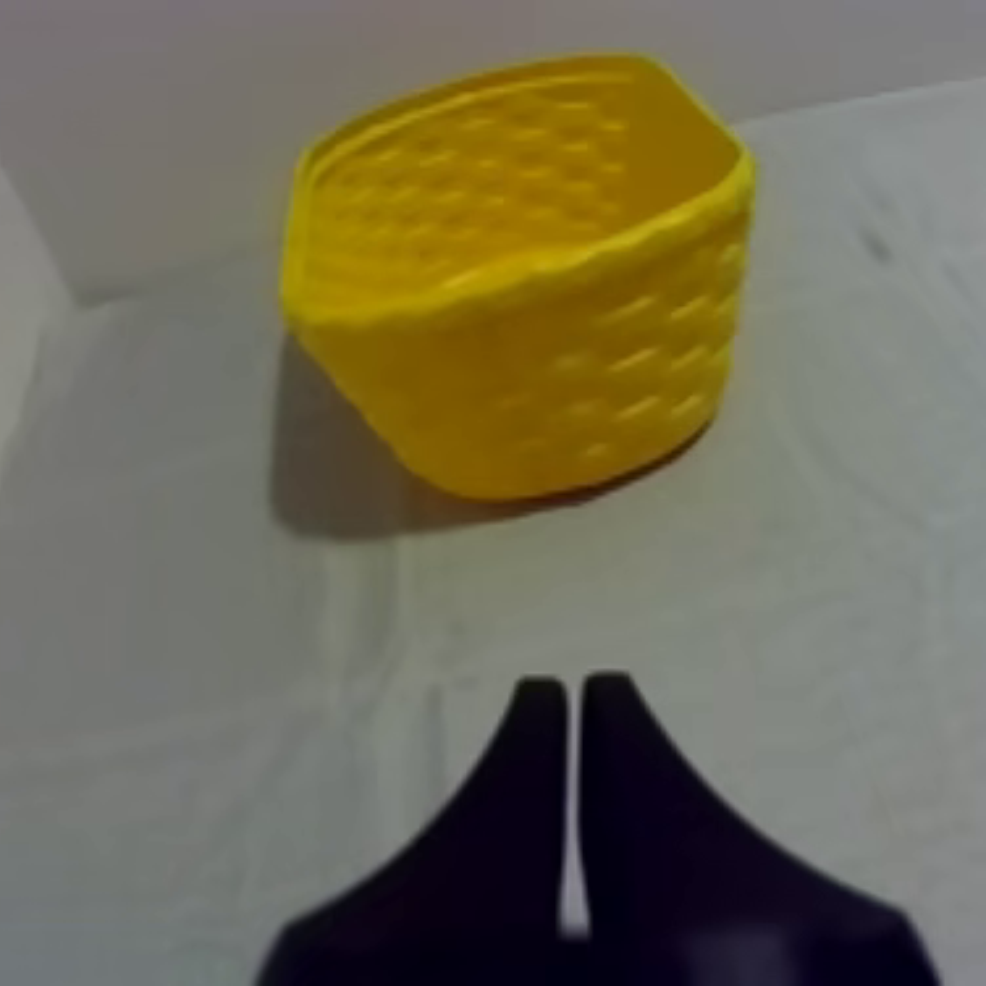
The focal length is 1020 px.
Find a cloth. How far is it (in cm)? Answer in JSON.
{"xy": [945, 672], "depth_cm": 31.8}
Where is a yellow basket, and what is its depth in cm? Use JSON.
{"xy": [517, 211], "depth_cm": 56.1}
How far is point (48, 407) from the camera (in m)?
0.61
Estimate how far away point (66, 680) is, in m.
0.42
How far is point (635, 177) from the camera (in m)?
0.52
